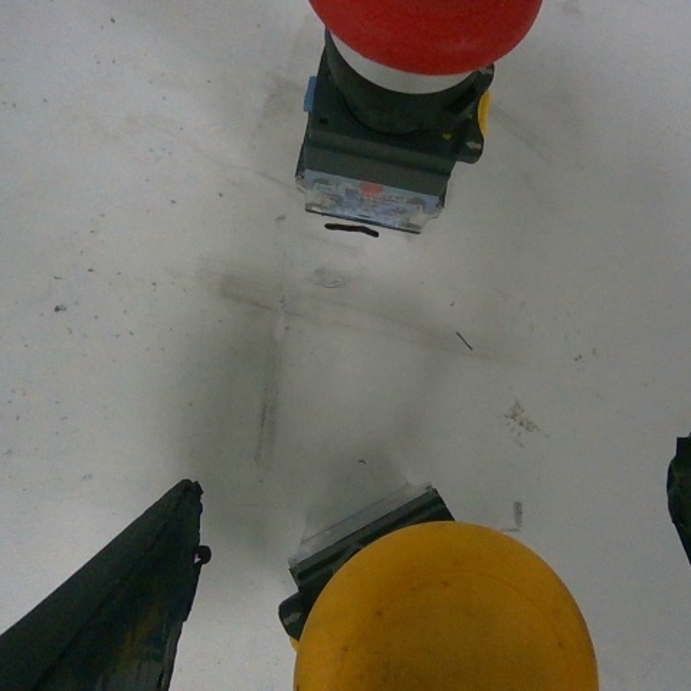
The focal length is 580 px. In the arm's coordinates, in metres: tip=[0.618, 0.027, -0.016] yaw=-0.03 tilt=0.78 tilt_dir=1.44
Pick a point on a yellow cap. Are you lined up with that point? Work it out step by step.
Yellow cap: pixel (445, 613)
Where the gripper would land, going straight down: (377, 486)
Offset right in the picture ≈ 0.000 m
Offset up in the picture ≈ -0.017 m
Picture right, in the arm's axes = (cos(yaw), sin(yaw)) = (cos(-0.03), sin(-0.03)) = (1.000, -0.030)
Picture up, in the arm's axes = (-sin(yaw), cos(yaw)) = (0.030, 1.000)
Move = offset right × picture right + offset up × picture up = 0.000 × (1.000, -0.030) + (-0.017) × (0.030, 1.000) = (-0.001, -0.017) m
Goal = tip + move = (0.618, 0.027) + (-0.001, -0.017) = (0.617, 0.010) m
Length of the move = √((-0.001)² + (-0.017)²) = 0.017 m
Lined up (within 0.02 m)? 0.017 < 0.02, so yes
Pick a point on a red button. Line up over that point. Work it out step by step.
Red button: pixel (402, 100)
Where the gripper would land, going straight down: (377, 486)
Offset right in the picture ≈ -0.004 m
Offset up in the picture ≈ 0.066 m
Picture right, in the arm's axes = (cos(yaw), sin(yaw)) = (cos(-0.03), sin(-0.03)) = (1.000, -0.030)
Picture up, in the arm's axes = (-sin(yaw), cos(yaw)) = (0.030, 1.000)
Move = offset right × picture right + offset up × picture up = -0.004 × (1.000, -0.030) + 0.066 × (0.030, 1.000) = (-0.002, 0.066) m
Goal = tip + move = (0.618, 0.027) + (-0.002, 0.066) = (0.616, 0.093) m
Length of the move = √((-0.002)² + 0.066²) = 0.066 m
Already lined up (within 0.02 m)? 0.066 ≥ 0.02, so no
